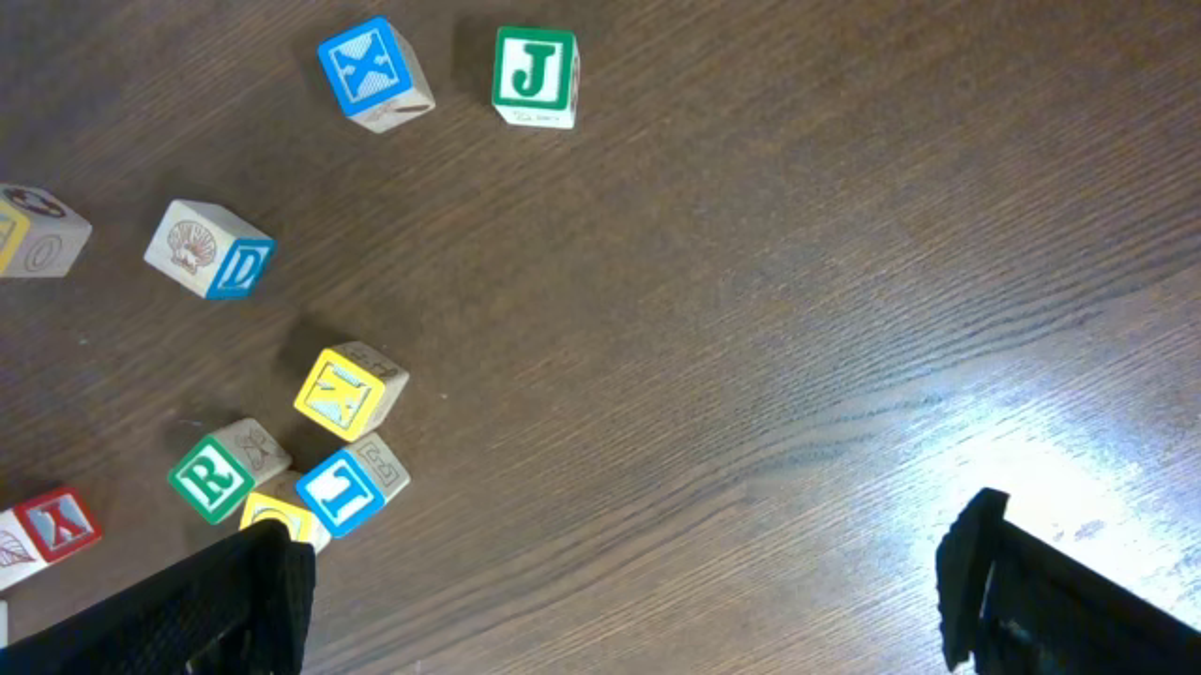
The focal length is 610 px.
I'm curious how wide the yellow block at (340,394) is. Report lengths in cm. 3.0 cm
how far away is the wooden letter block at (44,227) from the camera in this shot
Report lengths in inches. 10.3 in
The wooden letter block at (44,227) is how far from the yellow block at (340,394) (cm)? 15.0 cm
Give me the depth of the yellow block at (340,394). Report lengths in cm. 25.5 cm
